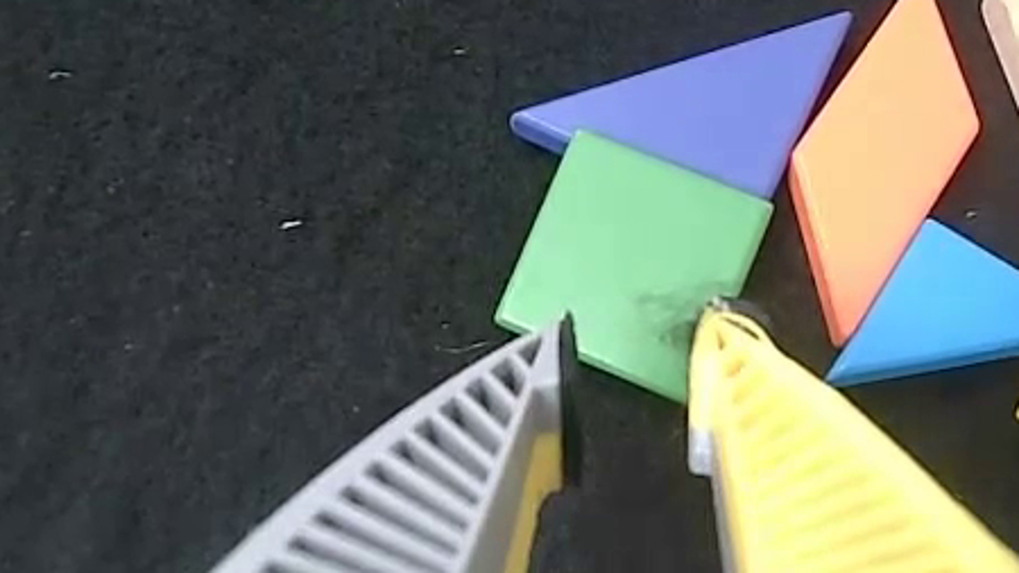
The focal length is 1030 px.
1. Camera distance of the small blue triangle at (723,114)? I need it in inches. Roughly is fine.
Maybe 7 in.
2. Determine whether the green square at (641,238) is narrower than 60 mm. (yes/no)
yes
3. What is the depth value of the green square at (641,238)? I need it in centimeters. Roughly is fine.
About 16 cm from the camera.
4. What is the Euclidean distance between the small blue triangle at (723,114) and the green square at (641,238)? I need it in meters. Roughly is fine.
0.03 m or so.
